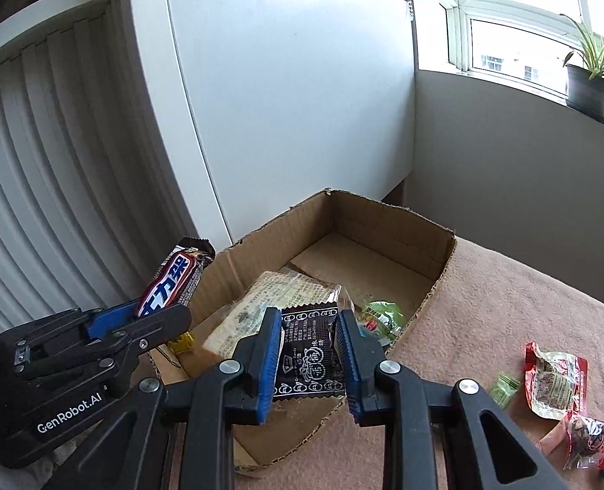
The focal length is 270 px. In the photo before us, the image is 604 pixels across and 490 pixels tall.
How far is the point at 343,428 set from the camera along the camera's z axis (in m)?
0.162

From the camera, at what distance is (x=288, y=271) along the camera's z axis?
11.81 inches

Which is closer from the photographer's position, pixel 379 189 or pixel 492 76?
pixel 379 189

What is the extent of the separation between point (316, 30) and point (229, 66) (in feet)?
0.543

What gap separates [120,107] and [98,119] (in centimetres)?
3.4

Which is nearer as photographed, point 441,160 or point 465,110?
point 465,110

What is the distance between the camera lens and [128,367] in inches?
3.45

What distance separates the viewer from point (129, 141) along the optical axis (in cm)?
28.2

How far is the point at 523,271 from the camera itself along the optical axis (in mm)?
243

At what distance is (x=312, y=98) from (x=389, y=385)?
1.232 ft

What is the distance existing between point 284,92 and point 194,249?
246 mm

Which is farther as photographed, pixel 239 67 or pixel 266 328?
pixel 239 67

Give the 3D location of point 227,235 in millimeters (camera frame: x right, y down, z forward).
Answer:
(-91, -11, 315)

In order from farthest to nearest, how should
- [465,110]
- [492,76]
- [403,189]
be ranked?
[492,76] → [403,189] → [465,110]

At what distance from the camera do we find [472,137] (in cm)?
55.8

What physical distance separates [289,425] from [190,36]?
35.4 centimetres

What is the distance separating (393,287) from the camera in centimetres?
26.0

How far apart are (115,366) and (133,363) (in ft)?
0.065

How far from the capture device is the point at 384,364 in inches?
2.97

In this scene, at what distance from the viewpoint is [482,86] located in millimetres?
461

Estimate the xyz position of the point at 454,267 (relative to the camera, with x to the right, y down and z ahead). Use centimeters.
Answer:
(17.5, 2.5, 26.9)

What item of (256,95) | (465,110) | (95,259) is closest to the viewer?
(256,95)

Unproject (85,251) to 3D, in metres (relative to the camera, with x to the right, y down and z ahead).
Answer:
(-0.313, 0.008, 0.291)
